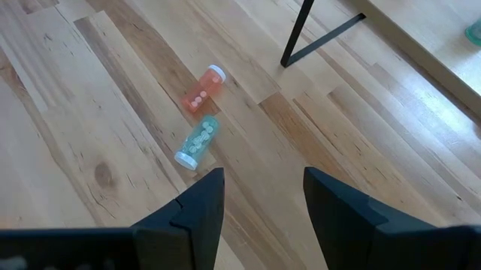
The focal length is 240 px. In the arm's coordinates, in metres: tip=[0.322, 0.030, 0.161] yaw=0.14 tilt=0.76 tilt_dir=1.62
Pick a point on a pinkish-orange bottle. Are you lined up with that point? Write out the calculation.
Pinkish-orange bottle: pixel (206, 87)
Spot straight below the gripper: (242, 213)
Error right in the picture ≈ -0.049 m
Error up in the picture ≈ 0.155 m
Picture right, in the arm's axes = (cos(yaw), sin(yaw)) = (cos(0.14), sin(0.14)) = (0.990, 0.140)
Picture up, in the arm's axes = (-sin(yaw), cos(yaw)) = (-0.140, 0.990)
Move = error right · picture right + error up · picture up = -0.049 · (0.990, 0.140) + 0.155 · (-0.140, 0.990) = (-0.070, 0.147) m
Goal = tip + move = (0.322, 0.030) + (-0.070, 0.147) = (0.252, 0.177) m
Length of the move = √((-0.070)² + 0.147²) = 0.163 m
Lined up (within 0.02 m)? 0.163 ≥ 0.02, so no
